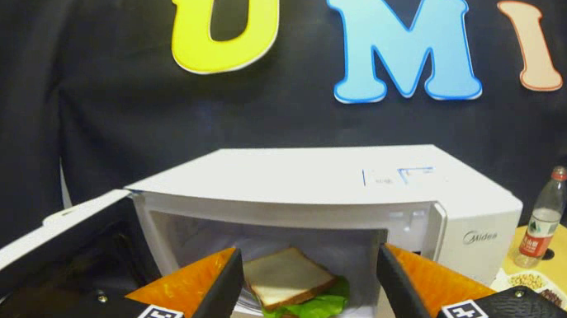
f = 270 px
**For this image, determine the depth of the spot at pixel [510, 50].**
16.0 in

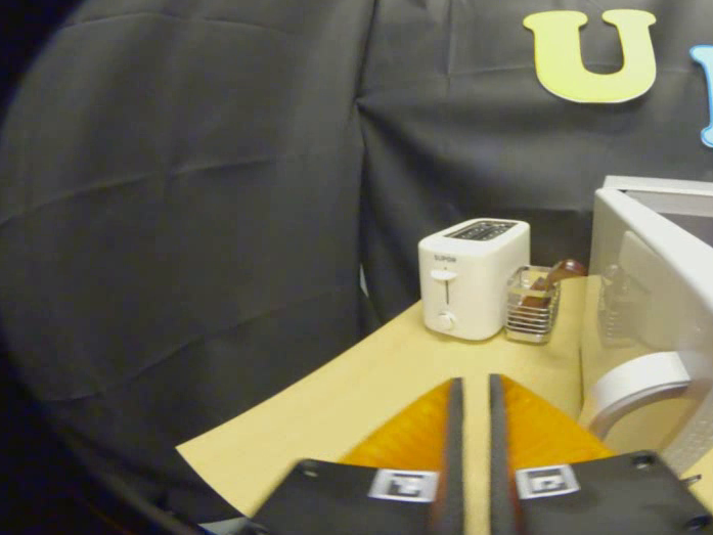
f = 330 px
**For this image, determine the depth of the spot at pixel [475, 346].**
19.4 in

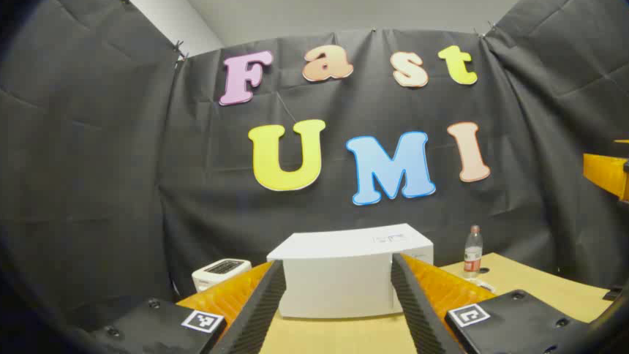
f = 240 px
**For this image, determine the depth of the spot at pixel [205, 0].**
65.2 in

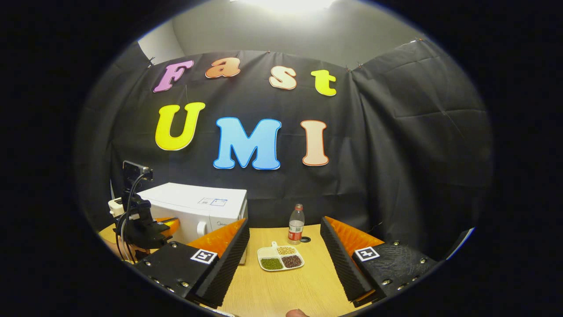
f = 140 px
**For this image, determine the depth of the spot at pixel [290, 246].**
18.0 in

